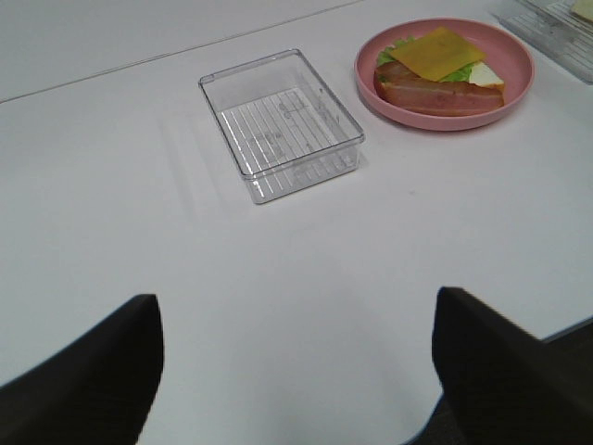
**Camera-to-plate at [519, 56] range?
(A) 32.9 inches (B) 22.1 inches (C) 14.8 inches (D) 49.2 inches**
B

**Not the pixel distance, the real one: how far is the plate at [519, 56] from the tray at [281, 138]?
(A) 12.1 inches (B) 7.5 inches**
A

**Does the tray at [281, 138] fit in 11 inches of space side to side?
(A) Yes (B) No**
A

